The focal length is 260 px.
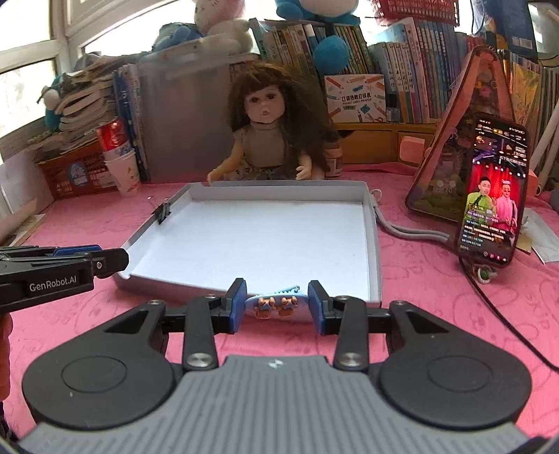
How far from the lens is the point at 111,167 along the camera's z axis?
0.49 m

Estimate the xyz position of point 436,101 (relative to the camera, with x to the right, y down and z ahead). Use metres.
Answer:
(0.341, -0.257, 0.435)

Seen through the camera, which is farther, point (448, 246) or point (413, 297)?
point (448, 246)

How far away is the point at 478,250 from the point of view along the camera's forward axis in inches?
8.90

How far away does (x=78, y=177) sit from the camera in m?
0.59

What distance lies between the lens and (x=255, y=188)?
418 millimetres

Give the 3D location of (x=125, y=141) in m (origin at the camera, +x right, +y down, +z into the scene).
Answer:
(-0.332, -0.177, 0.486)

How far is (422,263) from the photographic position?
0.26m

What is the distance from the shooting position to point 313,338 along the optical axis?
20.9 centimetres

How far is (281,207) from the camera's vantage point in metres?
0.40

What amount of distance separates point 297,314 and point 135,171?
0.51m

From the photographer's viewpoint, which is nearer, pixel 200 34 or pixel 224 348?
pixel 224 348

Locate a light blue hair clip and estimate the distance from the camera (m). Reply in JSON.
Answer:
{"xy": [276, 305], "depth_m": 0.132}

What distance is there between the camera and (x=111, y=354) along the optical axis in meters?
0.05

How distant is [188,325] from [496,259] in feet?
1.01

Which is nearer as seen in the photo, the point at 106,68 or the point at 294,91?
the point at 294,91

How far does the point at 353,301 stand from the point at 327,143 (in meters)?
0.38

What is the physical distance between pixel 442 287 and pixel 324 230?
168mm

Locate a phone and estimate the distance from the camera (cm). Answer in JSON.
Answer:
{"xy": [493, 196], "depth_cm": 21.4}
